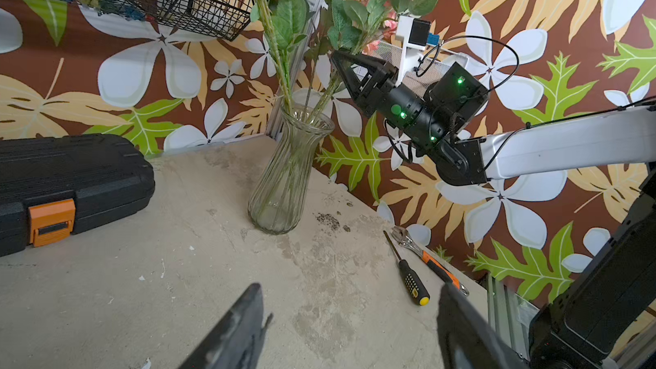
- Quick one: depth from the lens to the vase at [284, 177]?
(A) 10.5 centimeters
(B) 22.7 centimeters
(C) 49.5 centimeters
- C
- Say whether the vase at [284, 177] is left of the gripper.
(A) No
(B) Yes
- B
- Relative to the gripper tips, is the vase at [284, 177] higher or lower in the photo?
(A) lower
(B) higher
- B
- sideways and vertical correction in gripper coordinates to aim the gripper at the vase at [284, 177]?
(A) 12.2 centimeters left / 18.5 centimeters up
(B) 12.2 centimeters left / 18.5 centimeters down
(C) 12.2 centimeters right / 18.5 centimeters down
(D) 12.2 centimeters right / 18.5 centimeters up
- B
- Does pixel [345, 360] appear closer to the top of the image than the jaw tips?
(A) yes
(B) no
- B
